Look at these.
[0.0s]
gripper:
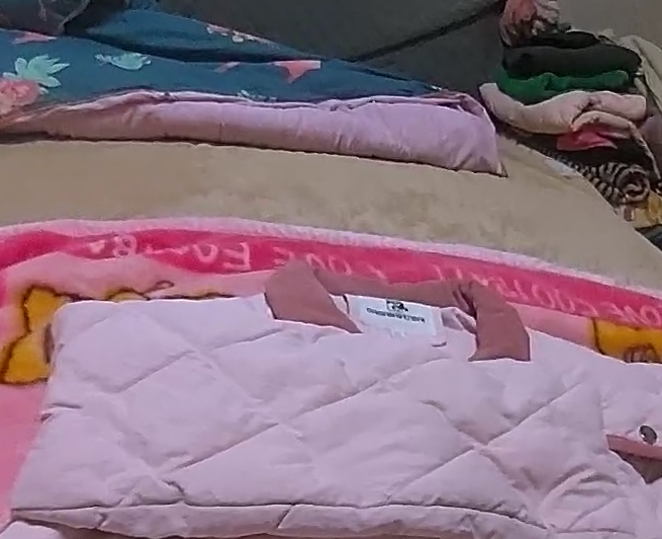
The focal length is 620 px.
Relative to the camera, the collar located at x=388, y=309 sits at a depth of fifty-six centimetres.
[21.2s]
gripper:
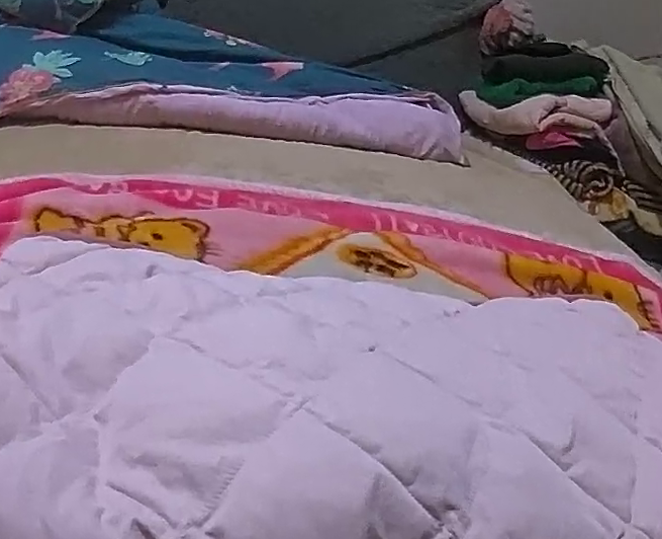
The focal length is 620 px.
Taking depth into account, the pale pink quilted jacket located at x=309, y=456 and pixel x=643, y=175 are one hundred ninety-three centimetres apart.
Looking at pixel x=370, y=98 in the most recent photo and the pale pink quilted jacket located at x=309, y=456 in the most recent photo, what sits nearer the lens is the pale pink quilted jacket located at x=309, y=456 in the most recent photo.
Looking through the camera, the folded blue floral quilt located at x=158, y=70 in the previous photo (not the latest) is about one hundred twenty-one centimetres away.
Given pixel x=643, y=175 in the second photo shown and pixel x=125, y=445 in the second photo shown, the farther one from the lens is pixel x=643, y=175 in the second photo shown.
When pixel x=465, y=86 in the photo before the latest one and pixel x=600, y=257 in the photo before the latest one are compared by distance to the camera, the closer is pixel x=600, y=257 in the photo before the latest one.
